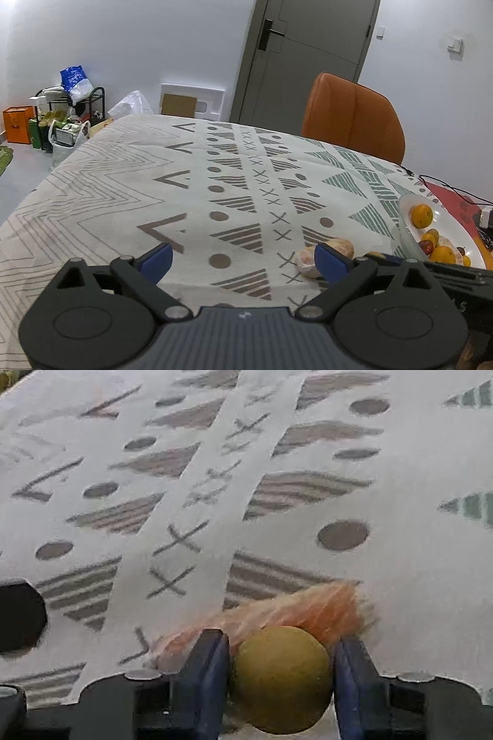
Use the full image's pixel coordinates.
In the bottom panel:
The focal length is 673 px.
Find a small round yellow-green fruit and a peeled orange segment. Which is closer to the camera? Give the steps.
Small round yellow-green fruit: at (281, 677), depth ≈ 11.9 cm
Peeled orange segment: at (292, 606), depth ≈ 19.6 cm
Compare the depths: 11.9 < 19.6
Closer: small round yellow-green fruit
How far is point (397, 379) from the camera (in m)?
0.322
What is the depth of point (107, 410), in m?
0.404
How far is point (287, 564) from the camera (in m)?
0.232
